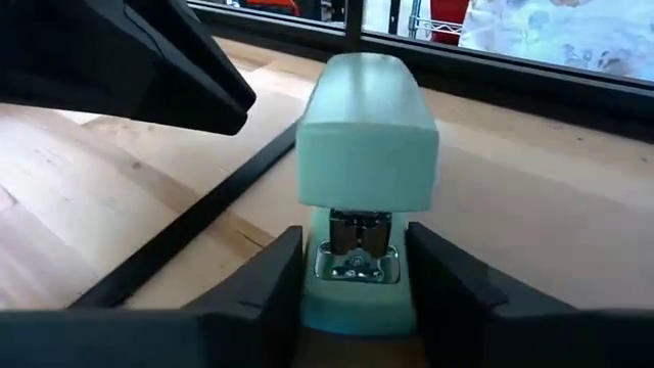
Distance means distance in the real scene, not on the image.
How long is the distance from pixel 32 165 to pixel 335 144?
0.153 metres

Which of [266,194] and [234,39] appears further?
[234,39]

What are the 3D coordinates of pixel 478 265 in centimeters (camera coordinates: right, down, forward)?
(3.5, 1.9, 7.5)

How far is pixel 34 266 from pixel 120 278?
3.1 cm

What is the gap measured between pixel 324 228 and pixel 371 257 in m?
0.019

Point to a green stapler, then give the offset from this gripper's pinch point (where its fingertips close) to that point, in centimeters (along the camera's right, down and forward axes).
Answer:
[364, 153], offset (-0.2, -2.5, -3.7)

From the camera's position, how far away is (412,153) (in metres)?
0.072

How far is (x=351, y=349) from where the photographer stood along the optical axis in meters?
0.089

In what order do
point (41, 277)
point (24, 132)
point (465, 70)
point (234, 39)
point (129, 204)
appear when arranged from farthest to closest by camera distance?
point (234, 39)
point (465, 70)
point (24, 132)
point (129, 204)
point (41, 277)

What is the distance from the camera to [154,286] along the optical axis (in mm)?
102

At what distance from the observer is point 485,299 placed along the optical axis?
6.0 centimetres

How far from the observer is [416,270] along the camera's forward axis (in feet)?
0.294

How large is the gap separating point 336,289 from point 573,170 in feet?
0.405

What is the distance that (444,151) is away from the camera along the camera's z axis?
15.4cm

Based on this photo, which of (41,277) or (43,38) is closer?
(43,38)

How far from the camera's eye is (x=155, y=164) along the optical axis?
5.78 inches

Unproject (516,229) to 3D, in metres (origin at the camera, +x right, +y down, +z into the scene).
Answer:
(0.069, 0.017, 0.119)

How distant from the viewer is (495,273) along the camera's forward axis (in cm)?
7.1
